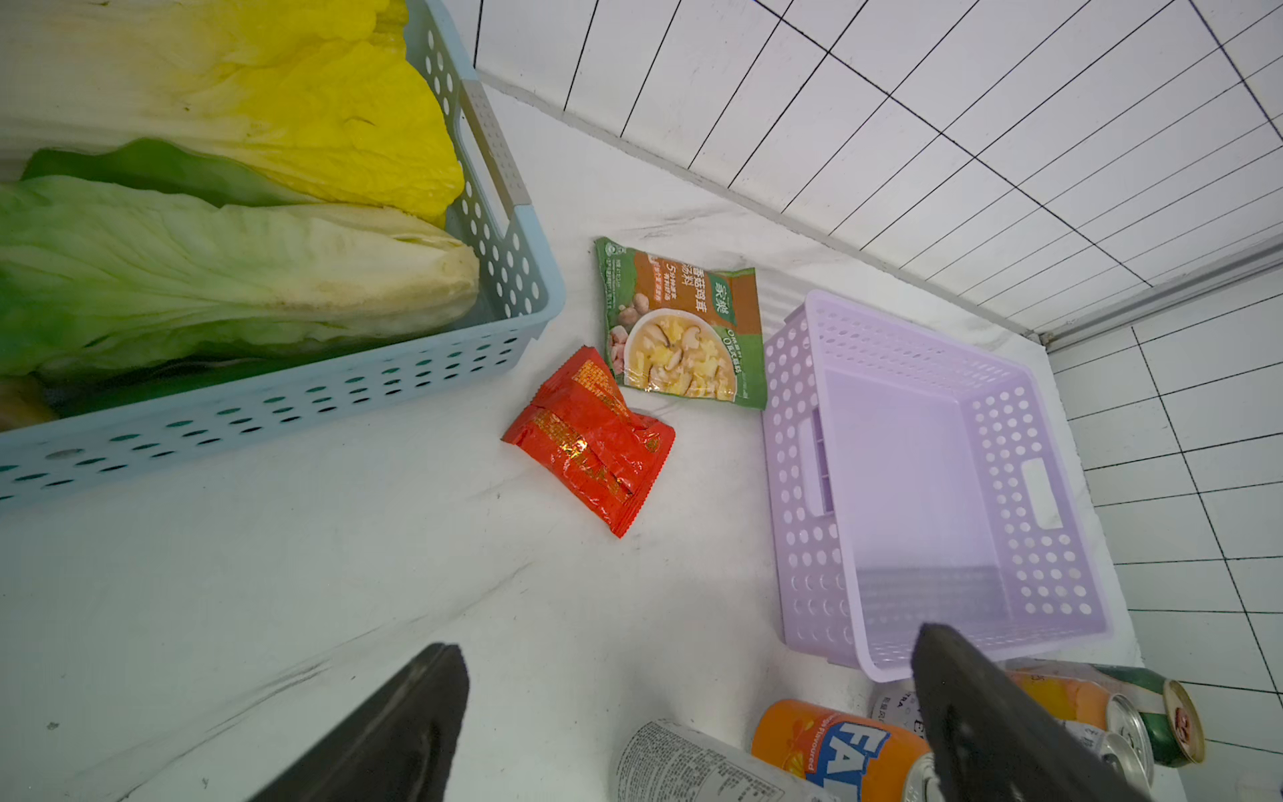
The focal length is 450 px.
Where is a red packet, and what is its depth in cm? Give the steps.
Pixel: (603, 446)
Endpoints: (540, 387), (653, 483)
Size in the image = √((653 - 540)² + (483 - 387)²) = 148 px
Actual size ≈ 9.8 cm
Depth = focal length × actual size / size in the image = 450 × 9.8 / 148 = 29.8 cm
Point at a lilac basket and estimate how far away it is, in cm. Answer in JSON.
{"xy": [924, 522], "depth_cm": 45.6}
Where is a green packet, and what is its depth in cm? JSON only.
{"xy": [683, 315], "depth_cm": 37.0}
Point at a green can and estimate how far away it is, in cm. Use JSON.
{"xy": [1160, 697], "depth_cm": 34.0}
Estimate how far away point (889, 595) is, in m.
0.40
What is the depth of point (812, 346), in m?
0.33
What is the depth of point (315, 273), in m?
0.19
